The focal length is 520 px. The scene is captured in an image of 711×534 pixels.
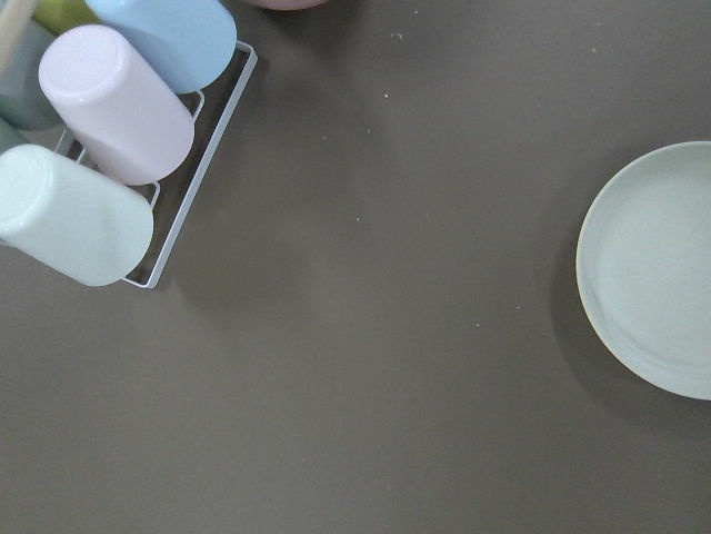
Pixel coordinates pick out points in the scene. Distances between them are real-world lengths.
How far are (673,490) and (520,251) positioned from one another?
220mm

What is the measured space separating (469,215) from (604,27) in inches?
7.96

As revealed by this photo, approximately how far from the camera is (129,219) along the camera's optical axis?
13.60 inches

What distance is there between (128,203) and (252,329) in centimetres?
14.8

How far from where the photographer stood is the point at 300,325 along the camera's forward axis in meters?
0.44

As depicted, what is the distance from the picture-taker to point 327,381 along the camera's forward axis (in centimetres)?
43.0

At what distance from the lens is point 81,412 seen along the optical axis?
0.44 m

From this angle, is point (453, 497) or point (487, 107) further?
point (487, 107)

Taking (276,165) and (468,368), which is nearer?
(468,368)

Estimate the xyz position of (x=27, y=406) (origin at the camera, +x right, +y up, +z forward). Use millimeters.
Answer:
(-285, -118, 447)

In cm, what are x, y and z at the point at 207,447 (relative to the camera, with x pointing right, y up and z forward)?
(-12.4, -14.8, 43.2)

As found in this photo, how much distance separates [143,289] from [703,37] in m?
0.53

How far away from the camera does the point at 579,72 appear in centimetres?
44.2

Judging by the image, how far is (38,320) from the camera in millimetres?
454

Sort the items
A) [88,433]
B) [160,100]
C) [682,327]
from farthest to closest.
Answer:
[88,433] > [682,327] > [160,100]

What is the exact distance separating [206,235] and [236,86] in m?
0.14

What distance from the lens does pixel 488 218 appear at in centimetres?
43.5

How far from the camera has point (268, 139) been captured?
45.6 cm

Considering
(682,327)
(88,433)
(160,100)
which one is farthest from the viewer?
(88,433)

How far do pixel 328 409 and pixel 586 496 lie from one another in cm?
21.5

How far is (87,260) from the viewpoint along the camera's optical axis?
0.33 meters

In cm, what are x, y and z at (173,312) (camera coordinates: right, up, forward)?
(-15.7, -3.6, 44.6)

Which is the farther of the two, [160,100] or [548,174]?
[548,174]
